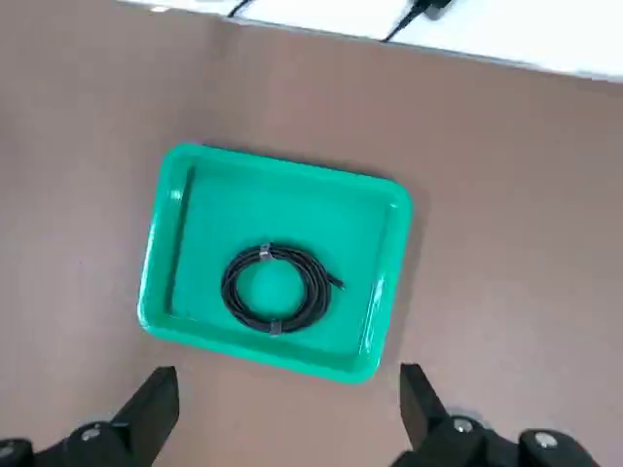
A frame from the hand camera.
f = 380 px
**Question:** Alignment to the green tray located at (186, 195), two components please: lateral and vertical. Answer in cm. Return JSON. Count left and up as positive.
**Answer:** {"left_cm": 17.0, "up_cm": 6.7}

**Question:** Estimate the straight-line distance from the gripper tips to the small coil located at (274, 288). Answer in cm. Return JSON.
**Answer:** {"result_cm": 36.8}

**Question:** What is the remaining forward travel for the fingers to reach the green tray located at (186, 195) (cm)? Return JSON.
**Answer:** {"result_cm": 38.2}

